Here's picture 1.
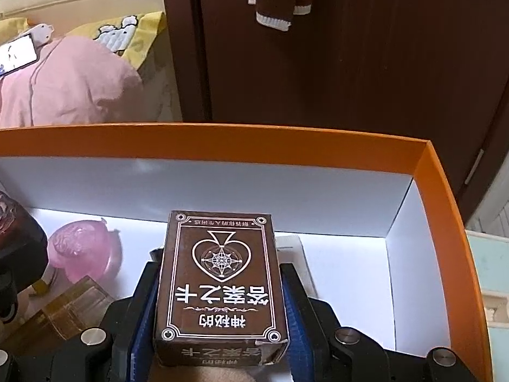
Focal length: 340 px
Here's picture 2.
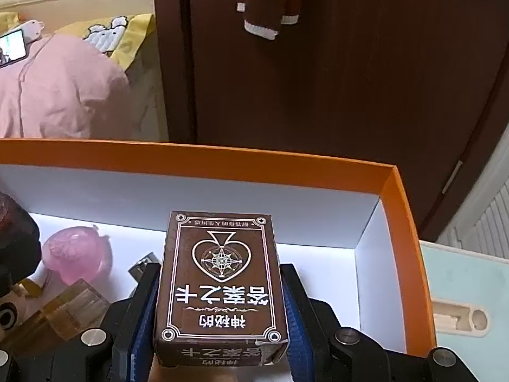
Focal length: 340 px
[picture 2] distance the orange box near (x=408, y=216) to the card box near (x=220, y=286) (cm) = 7.7
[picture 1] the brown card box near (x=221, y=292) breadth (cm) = 3.9
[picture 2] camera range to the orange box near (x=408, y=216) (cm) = 11.6
